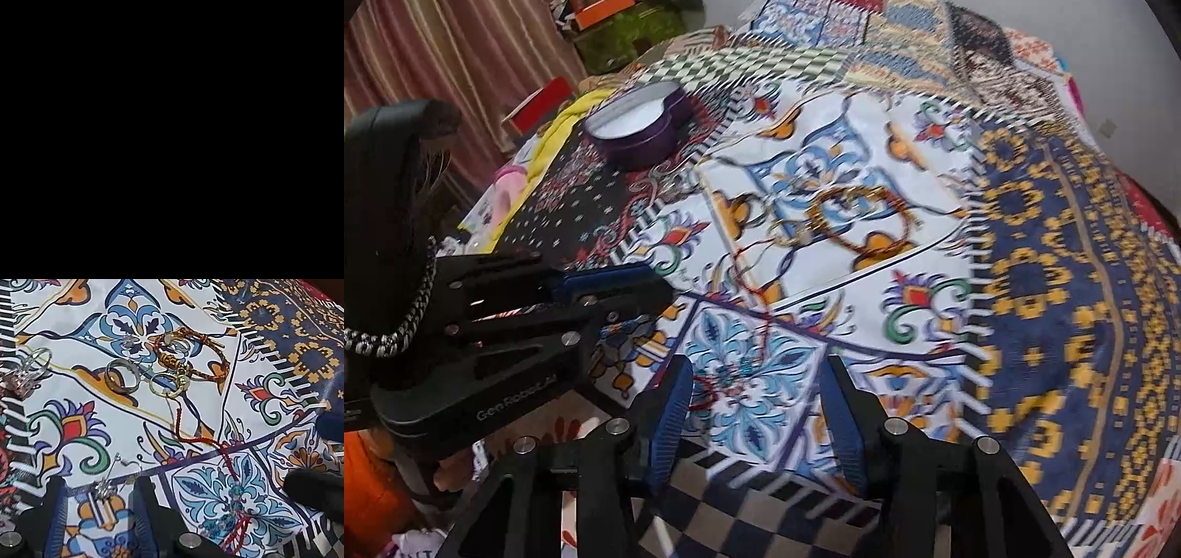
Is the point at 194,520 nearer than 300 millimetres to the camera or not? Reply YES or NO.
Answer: YES
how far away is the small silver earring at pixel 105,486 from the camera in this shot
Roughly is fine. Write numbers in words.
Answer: one hundred twenty-eight millimetres
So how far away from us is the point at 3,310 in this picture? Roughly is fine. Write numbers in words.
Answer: one hundred sixty-six millimetres
